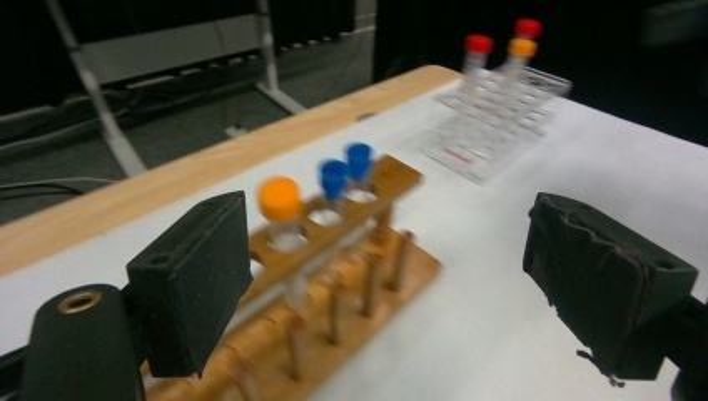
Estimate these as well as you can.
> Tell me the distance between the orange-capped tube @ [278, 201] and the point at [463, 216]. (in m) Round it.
0.23 meters
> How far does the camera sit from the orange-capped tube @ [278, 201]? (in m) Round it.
0.17 meters
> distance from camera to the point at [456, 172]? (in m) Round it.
0.40 meters
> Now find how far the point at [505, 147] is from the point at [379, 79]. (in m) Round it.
1.27 meters
